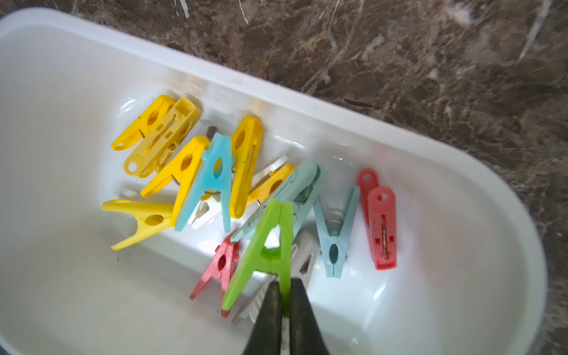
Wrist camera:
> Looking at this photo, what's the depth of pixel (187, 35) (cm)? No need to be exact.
roughly 14 cm
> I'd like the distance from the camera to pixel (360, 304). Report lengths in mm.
roughly 141 mm
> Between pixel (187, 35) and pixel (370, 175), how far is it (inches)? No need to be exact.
roughly 6 in
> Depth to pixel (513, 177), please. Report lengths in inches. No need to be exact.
roughly 5 in
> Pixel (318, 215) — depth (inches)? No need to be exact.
roughly 5 in
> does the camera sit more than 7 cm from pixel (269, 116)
yes
